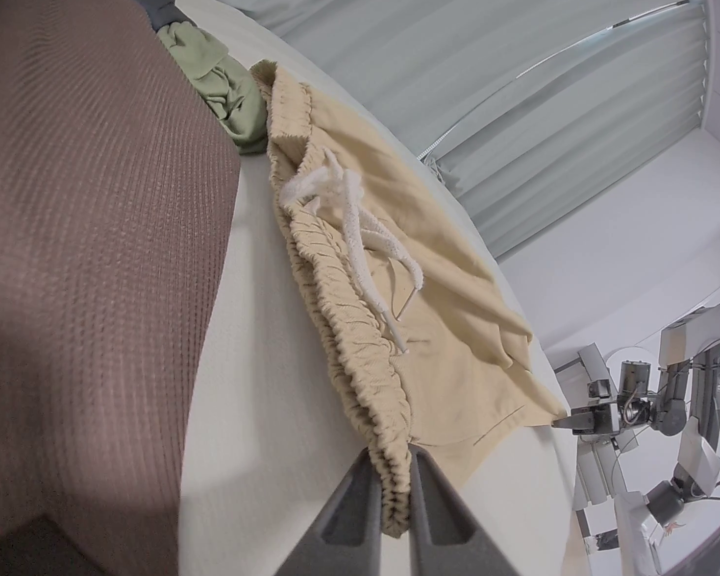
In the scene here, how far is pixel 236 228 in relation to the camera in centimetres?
12.8

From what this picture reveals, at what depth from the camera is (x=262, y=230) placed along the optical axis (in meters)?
0.14

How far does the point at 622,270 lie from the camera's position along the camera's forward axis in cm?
142.5

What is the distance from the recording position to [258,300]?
11.5 centimetres

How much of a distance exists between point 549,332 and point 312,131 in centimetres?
236.9

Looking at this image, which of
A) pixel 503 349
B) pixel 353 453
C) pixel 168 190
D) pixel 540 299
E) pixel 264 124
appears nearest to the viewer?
pixel 168 190

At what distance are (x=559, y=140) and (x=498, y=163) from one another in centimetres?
46.4

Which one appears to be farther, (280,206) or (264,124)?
(264,124)

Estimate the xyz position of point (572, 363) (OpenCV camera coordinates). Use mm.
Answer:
(1958, 661, 1806)

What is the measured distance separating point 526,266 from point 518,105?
137.6cm

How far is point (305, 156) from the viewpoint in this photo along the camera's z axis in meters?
0.13

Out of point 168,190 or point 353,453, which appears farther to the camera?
point 353,453

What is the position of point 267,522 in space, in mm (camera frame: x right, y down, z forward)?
(-33, 75, 61)

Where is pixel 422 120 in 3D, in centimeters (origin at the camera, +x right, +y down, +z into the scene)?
(28.1, -82.5, 110.6)

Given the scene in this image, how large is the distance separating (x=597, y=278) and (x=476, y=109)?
5.467 feet

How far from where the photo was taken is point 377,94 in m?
0.98

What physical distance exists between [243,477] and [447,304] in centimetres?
18.9

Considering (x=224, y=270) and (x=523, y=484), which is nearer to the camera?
(x=224, y=270)

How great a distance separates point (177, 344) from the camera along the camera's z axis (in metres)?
0.07

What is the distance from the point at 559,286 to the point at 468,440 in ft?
7.44

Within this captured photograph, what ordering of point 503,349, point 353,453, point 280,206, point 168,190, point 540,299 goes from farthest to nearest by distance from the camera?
point 540,299, point 503,349, point 280,206, point 353,453, point 168,190

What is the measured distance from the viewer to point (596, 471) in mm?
1242

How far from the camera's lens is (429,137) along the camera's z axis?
3.910 feet
